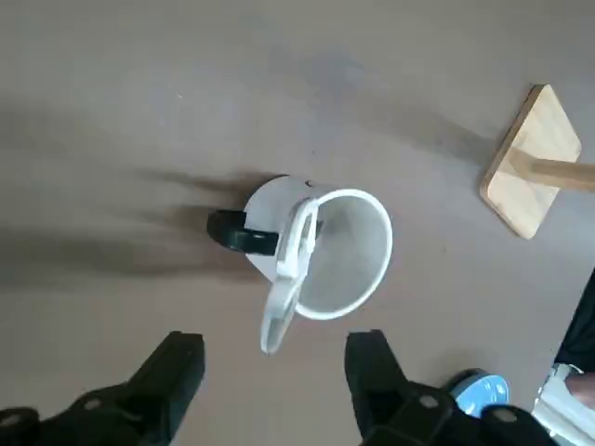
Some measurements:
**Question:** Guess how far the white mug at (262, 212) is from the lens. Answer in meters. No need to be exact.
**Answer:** 0.27

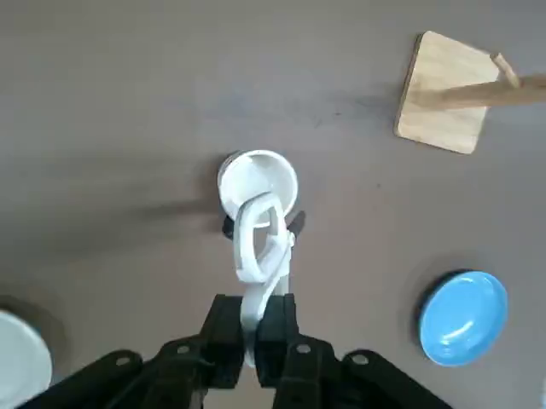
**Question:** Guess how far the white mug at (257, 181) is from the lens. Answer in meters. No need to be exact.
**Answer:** 0.45

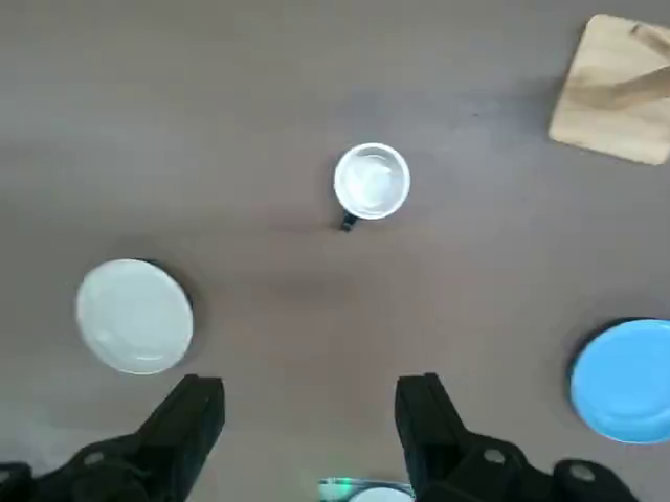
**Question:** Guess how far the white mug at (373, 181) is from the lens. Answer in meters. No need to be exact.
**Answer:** 0.57

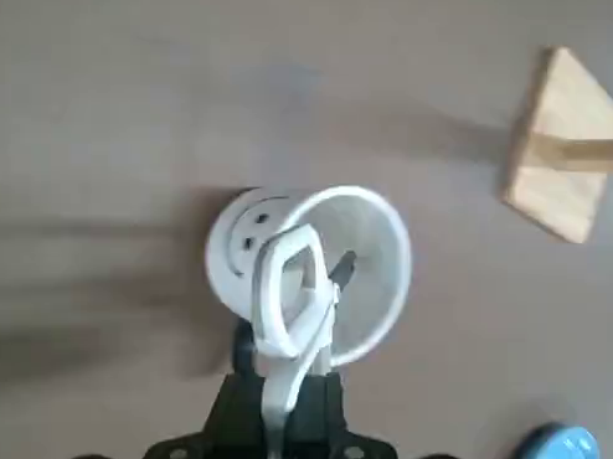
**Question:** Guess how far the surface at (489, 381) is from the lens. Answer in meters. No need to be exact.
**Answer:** 0.48

